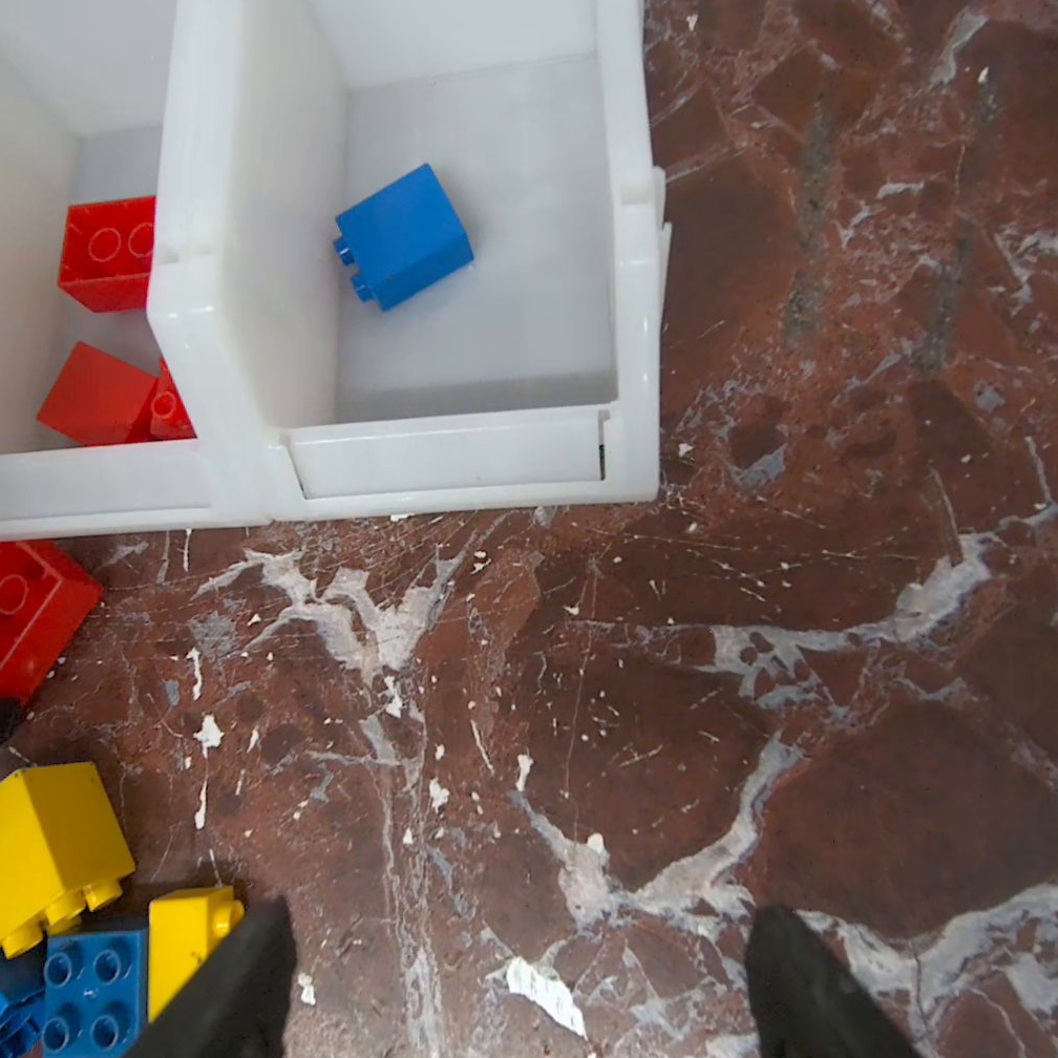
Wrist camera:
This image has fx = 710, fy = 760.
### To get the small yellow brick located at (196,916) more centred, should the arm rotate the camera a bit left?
yes

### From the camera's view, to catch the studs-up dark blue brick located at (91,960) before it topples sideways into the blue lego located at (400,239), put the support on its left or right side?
right

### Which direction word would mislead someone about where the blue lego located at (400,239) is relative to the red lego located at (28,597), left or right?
left

